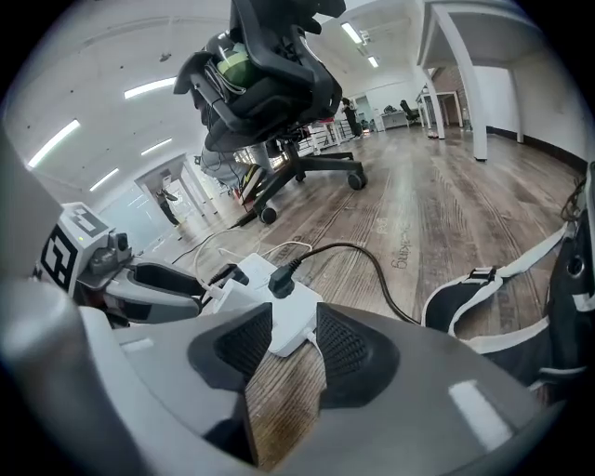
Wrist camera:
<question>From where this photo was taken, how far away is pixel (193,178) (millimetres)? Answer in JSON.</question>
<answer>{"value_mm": 1329}</answer>
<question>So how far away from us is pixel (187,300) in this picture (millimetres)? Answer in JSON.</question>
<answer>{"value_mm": 115}</answer>
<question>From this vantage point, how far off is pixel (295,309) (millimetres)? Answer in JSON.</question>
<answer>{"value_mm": 165}</answer>
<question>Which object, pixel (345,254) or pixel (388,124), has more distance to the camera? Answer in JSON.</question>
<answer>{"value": "pixel (388,124)"}</answer>
